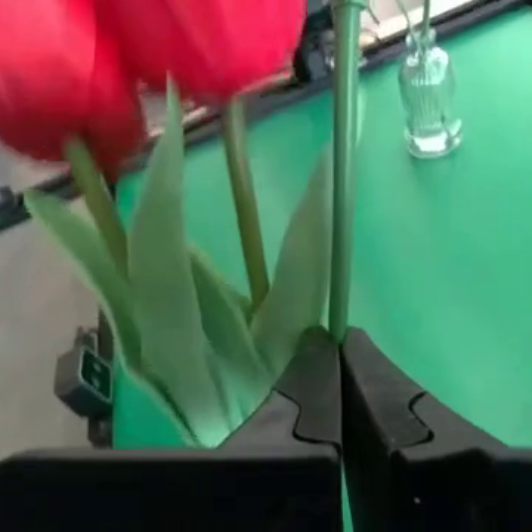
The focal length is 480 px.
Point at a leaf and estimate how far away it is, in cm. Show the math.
Position in the image: (288, 312)
Edges: (279, 253), (329, 272)
Span in the image = √((329 − 279)² + (272 − 253)²) = 53 px
True span ≈ 1.3 cm
Distance from the camera = focal length × true span / span in the image = 480 × 1.3 / 53 = 11.8 cm
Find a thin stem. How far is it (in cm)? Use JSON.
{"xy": [345, 98], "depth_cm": 9.7}
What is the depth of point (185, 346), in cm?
11.6
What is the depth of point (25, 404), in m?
1.704
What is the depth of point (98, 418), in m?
0.418
